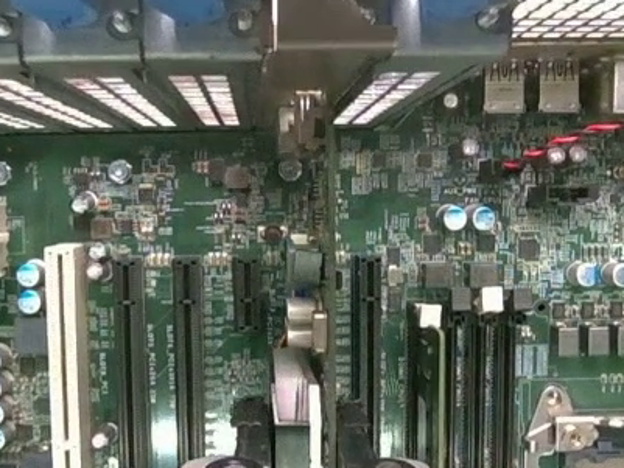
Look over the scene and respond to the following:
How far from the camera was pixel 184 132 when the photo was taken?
0.682 ft

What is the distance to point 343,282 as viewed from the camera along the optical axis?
21.3 cm

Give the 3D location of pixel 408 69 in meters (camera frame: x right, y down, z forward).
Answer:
(0.018, -0.031, 0.115)

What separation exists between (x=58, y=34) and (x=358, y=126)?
0.395ft

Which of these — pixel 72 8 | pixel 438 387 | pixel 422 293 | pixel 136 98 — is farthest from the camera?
pixel 422 293

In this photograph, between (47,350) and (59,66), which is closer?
(59,66)

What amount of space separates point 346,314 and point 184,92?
0.11 metres

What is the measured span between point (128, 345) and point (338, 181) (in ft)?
0.30

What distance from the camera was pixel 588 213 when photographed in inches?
8.67

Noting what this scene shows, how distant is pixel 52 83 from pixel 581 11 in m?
0.12

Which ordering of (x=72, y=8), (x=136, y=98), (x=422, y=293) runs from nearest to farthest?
(x=72, y=8)
(x=136, y=98)
(x=422, y=293)

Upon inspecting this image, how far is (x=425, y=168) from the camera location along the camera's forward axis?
21.5 cm

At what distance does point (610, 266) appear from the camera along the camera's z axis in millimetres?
217

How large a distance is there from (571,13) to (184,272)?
13.4cm

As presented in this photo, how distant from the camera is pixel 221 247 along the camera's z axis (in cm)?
21.0

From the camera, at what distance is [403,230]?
0.705 ft

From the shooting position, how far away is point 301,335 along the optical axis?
0.511 ft

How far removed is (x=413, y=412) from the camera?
0.717 feet

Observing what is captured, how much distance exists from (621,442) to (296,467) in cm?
14.5

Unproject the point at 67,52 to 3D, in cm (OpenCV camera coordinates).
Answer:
(-4.1, -3.0, 9.9)

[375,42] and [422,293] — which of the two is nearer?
[375,42]

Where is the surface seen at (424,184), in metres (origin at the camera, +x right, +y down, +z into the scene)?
(0.038, -0.017, 0.215)

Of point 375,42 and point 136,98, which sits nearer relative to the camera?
point 375,42
